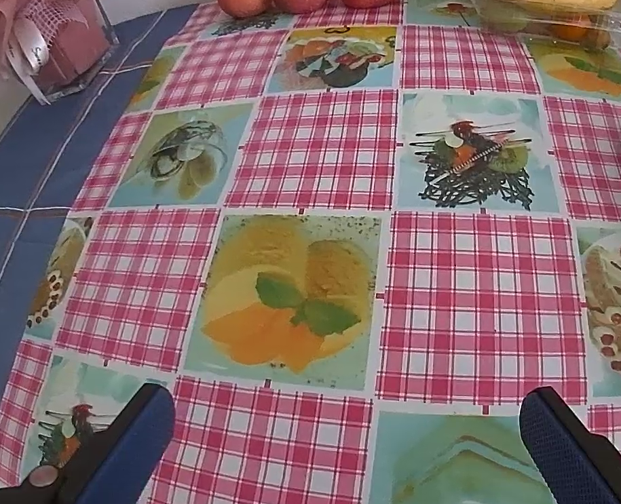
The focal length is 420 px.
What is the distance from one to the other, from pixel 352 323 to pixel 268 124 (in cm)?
19.2

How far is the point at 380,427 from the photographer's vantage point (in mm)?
205

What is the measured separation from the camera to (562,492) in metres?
0.071

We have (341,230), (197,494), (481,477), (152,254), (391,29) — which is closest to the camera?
(481,477)

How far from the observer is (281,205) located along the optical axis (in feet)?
0.963

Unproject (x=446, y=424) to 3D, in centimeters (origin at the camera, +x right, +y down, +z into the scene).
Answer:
(7.1, 9.1, 19.8)

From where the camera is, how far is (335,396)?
219mm

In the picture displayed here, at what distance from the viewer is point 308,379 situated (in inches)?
8.95

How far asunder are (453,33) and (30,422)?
51.3cm

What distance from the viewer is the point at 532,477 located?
171mm

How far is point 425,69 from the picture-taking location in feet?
1.095

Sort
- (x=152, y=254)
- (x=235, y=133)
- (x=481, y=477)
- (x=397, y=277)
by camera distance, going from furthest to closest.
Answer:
(x=235, y=133)
(x=152, y=254)
(x=397, y=277)
(x=481, y=477)

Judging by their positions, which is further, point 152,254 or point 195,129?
point 195,129

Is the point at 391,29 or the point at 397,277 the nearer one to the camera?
the point at 397,277

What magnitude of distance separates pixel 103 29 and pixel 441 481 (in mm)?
641

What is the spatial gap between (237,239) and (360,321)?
10.5cm

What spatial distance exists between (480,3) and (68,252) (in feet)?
1.461

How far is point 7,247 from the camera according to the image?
0.351 metres

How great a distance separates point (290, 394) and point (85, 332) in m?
0.167

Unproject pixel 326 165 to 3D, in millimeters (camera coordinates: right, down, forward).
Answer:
(12, -65, 306)

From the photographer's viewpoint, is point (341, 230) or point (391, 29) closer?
point (341, 230)

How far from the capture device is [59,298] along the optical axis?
0.299 metres

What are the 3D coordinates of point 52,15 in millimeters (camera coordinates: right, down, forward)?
(-298, -268, 351)
